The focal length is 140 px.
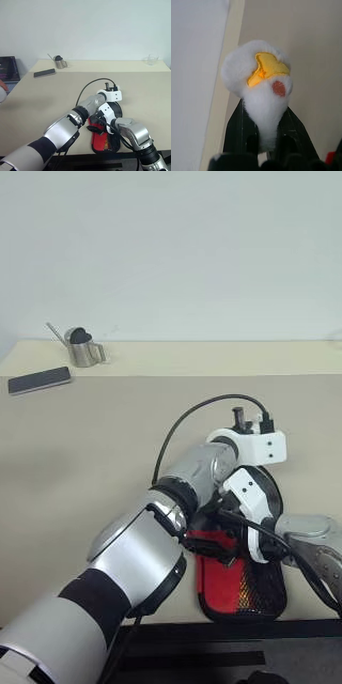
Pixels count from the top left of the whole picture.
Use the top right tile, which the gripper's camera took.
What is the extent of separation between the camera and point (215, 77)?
51.6 cm

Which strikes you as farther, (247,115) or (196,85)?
(196,85)

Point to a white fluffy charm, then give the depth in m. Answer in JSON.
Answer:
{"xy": [256, 67], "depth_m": 0.071}

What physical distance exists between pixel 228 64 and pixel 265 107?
0.097 feet

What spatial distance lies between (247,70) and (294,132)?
0.04 metres

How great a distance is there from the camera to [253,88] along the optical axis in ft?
0.22

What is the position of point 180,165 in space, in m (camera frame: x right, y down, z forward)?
(-0.276, 0.290, 0.486)

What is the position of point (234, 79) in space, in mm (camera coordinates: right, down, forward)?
(-11, -3, 71)

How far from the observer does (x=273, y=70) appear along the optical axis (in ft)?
0.23

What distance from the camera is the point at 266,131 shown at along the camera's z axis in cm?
6.3

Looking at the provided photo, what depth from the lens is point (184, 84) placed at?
0.47 m

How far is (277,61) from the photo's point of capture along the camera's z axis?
0.250 feet

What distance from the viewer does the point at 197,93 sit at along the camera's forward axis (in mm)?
495

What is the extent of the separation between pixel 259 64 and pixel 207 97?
478 millimetres

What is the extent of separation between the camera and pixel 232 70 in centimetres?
7.2

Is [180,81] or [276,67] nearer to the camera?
[276,67]

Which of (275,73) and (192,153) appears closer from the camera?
(275,73)
